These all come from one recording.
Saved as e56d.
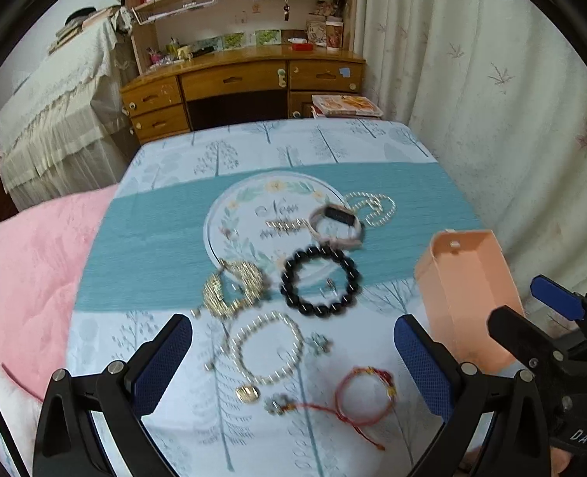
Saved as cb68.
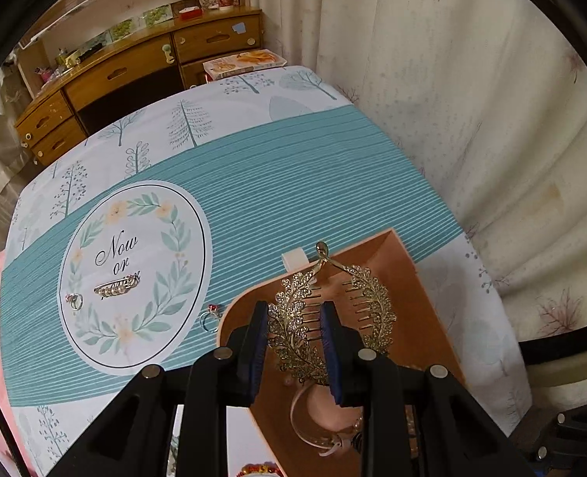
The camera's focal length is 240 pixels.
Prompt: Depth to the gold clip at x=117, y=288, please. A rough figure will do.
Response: Depth: 17 cm.

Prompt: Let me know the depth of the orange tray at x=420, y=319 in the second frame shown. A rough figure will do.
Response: Maybe 14 cm.

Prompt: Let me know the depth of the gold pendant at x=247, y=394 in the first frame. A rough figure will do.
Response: About 19 cm from the camera.

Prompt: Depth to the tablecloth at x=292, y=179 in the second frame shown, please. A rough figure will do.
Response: About 23 cm from the camera.

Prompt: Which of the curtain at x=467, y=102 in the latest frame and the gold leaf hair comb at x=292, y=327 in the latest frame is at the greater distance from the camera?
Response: That's the curtain.

